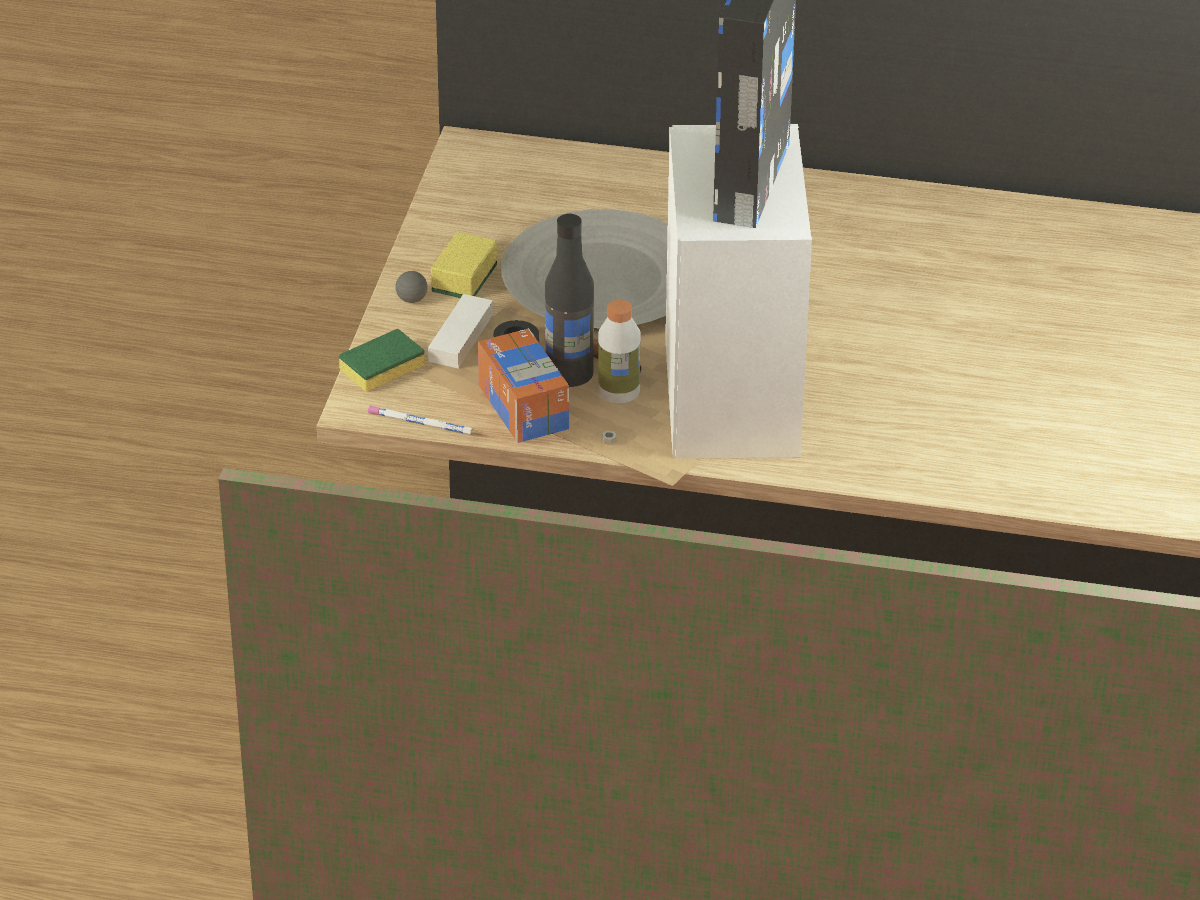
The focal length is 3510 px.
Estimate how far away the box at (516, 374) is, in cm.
447.3
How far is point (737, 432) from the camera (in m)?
4.229
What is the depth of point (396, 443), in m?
4.294
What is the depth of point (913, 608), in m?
3.829
